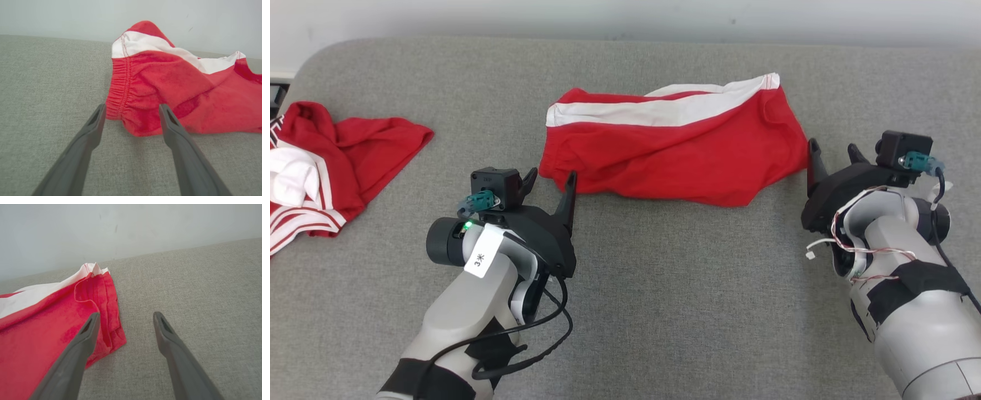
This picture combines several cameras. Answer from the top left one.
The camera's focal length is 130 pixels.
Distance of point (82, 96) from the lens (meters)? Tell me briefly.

Point (82, 96) is at a depth of 0.159 m.

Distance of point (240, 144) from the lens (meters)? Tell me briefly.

Point (240, 144) is at a depth of 0.154 m.

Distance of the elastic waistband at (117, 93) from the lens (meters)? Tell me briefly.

The elastic waistband at (117, 93) is at a depth of 0.120 m.

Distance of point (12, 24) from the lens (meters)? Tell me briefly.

Point (12, 24) is at a depth of 0.339 m.

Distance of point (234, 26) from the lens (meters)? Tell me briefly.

Point (234, 26) is at a depth of 0.417 m.

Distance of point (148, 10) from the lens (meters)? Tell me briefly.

Point (148, 10) is at a depth of 0.357 m.

